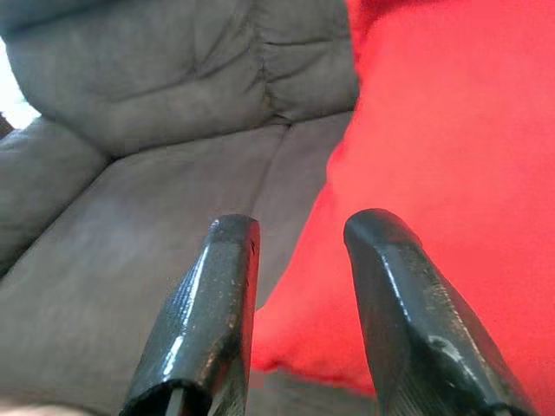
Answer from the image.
Next, the distance between the point at (414, 208) and the point at (535, 310). (Unit: inches) -> About 4 in.
Figure out the depth difference between the point at (148, 65) and the closer point at (414, 208)
(Unit: inches) -> About 19 in.
Camera-to-point at (251, 13) range? (Unit: inches) -> About 26 in.
I'd like to know how much farther the point at (74, 199) is than the point at (535, 310) from where the camera is. (Unit: inches) -> About 23 in.
The point at (114, 175) or the point at (539, 294), which one's closer? -> The point at (539, 294).
